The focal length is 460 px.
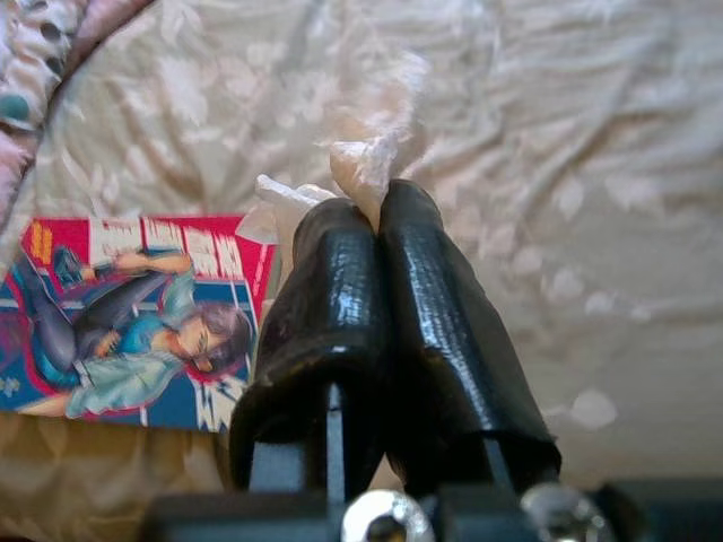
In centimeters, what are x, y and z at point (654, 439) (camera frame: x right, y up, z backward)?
(16.2, -9.4, -24.7)

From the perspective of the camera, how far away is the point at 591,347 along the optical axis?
271mm

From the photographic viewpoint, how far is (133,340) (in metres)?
0.30

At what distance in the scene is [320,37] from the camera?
424 millimetres

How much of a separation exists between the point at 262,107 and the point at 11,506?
0.34 m

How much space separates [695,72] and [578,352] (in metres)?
0.24

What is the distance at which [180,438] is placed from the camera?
278mm

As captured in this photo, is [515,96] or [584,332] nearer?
[584,332]

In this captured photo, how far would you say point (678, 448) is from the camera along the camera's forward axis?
0.799ft

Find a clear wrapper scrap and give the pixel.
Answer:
(364, 169)

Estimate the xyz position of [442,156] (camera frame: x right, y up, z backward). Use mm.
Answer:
(63, 86, -345)

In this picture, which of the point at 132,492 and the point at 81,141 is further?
the point at 81,141

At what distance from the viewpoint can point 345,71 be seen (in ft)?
1.31

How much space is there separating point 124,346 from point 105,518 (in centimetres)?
10.8

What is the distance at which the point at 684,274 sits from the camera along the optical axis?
27.9 centimetres

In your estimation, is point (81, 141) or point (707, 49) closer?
point (707, 49)

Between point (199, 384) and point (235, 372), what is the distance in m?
0.02

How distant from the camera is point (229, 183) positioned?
0.36 metres
